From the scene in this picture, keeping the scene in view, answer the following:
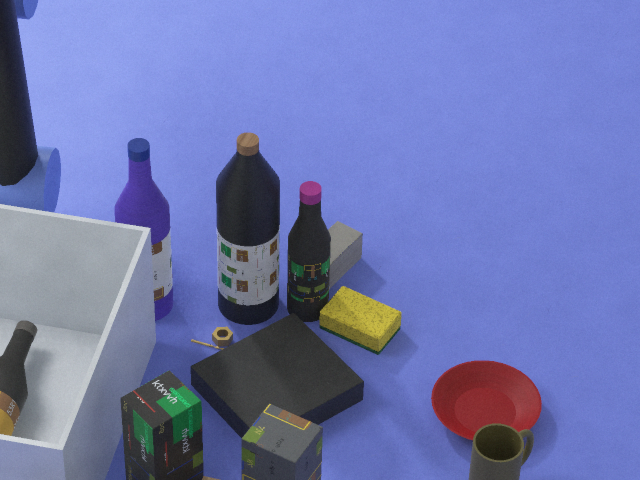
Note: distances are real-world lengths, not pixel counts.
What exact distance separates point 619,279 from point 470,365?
30.6 cm

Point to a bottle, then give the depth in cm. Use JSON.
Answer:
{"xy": [308, 257], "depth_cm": 278.9}

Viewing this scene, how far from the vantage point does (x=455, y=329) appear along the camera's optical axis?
9.425 ft

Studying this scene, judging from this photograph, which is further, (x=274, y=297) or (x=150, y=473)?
(x=274, y=297)

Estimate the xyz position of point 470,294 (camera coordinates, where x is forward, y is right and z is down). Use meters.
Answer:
(2.925, 0.219, 0.079)

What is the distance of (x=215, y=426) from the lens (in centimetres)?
273.0

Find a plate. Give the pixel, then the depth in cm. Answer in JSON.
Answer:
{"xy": [485, 397], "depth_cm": 277.3}

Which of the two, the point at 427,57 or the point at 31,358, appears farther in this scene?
the point at 427,57

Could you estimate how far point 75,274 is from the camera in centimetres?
277.2

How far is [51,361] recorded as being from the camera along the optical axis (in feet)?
9.21

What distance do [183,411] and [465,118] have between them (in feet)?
3.05

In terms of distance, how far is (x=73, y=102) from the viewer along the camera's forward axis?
10.573 feet

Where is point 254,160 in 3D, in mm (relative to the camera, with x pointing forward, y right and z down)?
(2697, -88, -107)

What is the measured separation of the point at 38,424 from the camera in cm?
272.1

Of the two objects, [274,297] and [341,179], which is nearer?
[274,297]

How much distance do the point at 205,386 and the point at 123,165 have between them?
51.0 centimetres

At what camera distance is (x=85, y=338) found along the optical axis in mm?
2840

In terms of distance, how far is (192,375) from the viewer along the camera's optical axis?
2764mm

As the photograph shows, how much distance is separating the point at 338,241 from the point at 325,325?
14.0 cm
